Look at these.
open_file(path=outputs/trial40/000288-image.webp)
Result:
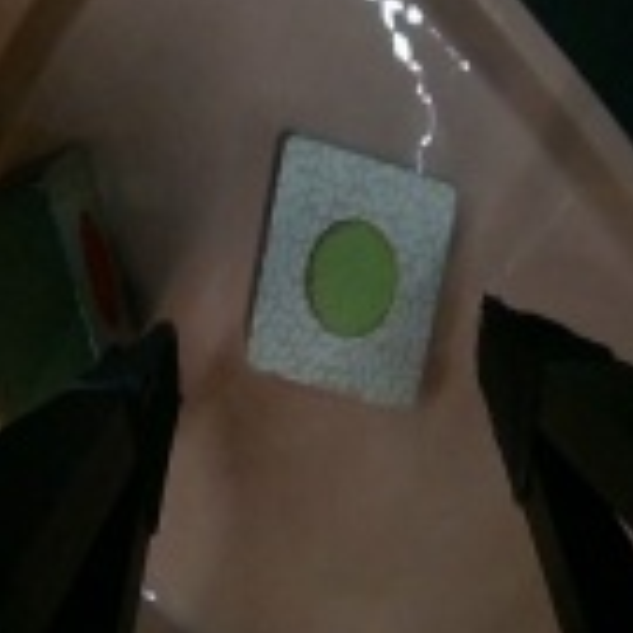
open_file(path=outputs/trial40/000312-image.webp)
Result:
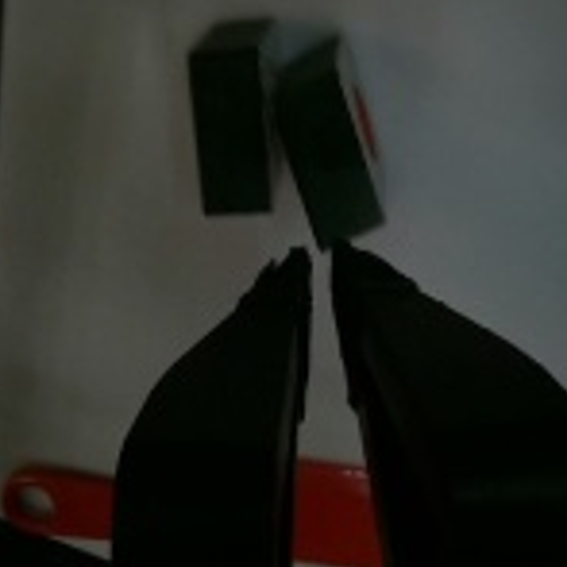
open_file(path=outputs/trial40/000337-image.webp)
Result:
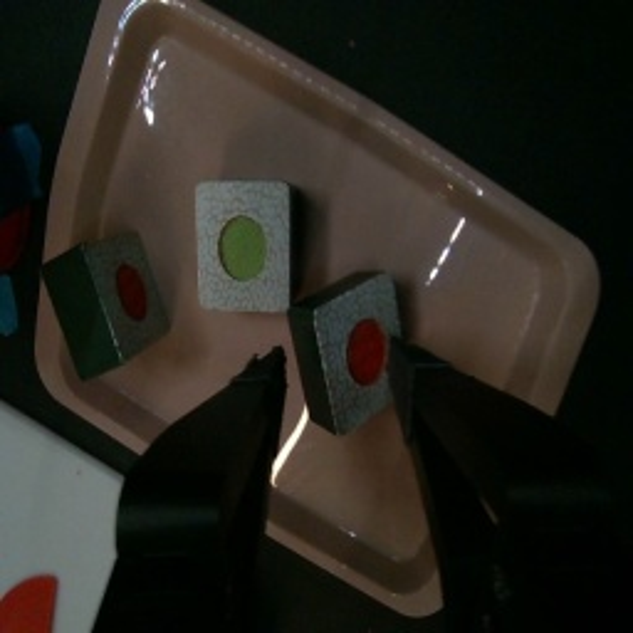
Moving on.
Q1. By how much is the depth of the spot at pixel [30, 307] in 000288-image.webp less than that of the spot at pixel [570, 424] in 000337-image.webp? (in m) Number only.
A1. 0.036

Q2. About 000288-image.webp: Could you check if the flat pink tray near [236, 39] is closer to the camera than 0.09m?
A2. no

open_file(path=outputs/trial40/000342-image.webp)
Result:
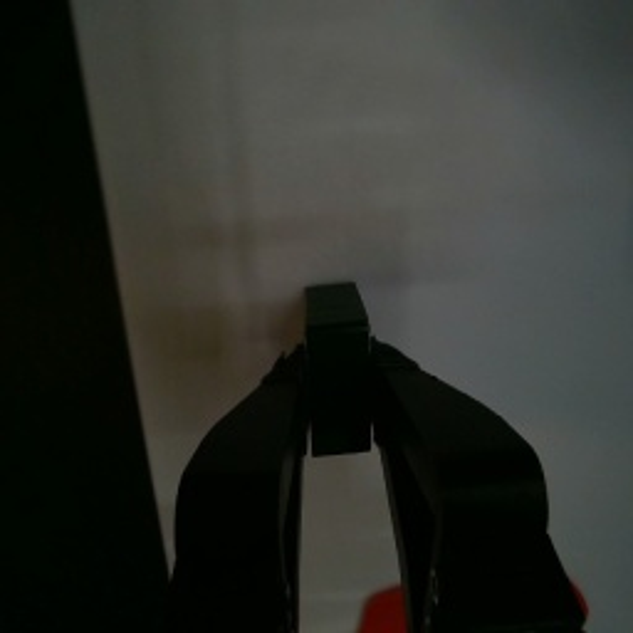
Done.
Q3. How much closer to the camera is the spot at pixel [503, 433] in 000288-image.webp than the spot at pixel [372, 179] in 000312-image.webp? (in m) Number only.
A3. 0.045

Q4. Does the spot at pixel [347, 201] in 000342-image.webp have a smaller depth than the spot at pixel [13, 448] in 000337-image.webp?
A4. yes

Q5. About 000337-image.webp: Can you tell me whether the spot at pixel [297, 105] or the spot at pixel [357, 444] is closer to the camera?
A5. spot at pixel [297, 105]

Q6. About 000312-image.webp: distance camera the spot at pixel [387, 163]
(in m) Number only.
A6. 0.207

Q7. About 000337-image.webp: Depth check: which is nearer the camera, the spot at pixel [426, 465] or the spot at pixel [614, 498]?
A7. spot at pixel [426, 465]

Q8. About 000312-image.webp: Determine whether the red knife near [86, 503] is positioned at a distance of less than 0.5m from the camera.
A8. yes

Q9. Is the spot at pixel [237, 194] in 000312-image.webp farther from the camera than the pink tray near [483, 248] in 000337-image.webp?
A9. yes

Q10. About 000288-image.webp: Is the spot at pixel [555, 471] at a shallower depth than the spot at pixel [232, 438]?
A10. yes

